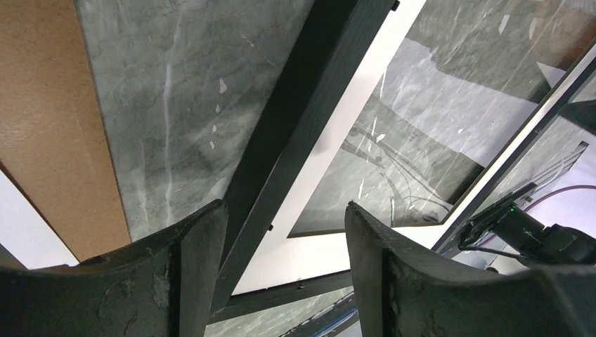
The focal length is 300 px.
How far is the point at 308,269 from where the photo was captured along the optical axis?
27.9cm

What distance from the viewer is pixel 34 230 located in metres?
0.125

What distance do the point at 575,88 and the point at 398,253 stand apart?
0.404 metres

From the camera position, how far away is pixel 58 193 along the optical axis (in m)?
0.122

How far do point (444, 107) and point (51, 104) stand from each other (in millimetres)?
248

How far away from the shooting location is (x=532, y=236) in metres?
0.503

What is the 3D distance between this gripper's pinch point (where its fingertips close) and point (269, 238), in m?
0.070

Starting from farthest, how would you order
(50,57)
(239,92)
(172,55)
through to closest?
(239,92) > (172,55) > (50,57)

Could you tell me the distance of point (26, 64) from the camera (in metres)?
0.094

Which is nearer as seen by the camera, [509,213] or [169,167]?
[169,167]

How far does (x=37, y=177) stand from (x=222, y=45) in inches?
3.45

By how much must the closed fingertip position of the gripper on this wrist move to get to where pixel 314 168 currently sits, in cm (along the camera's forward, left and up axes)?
(4.1, -1.7, 1.8)

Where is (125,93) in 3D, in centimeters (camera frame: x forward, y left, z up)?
(11.5, 6.6, 2.9)

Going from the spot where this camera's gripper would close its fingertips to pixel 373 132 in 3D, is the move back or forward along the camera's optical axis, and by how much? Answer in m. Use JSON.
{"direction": "forward", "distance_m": 0.063}

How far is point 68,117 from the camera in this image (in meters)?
0.108

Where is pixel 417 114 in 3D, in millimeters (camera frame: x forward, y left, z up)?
(229, -91, 43)

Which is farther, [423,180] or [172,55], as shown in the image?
[423,180]

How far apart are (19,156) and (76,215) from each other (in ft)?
0.116

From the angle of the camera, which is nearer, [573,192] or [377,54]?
[377,54]

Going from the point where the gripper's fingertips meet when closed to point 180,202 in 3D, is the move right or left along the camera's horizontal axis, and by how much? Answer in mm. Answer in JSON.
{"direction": "left", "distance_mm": 56}

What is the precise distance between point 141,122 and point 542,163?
64.5cm

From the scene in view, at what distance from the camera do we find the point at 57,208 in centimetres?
12.5

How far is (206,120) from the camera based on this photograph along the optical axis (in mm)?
140

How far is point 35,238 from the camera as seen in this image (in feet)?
0.418

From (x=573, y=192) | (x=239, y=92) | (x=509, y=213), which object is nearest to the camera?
(x=239, y=92)

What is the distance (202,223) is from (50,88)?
0.222ft

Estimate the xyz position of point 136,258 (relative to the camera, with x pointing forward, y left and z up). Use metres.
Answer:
(0.077, 0.041, -0.023)
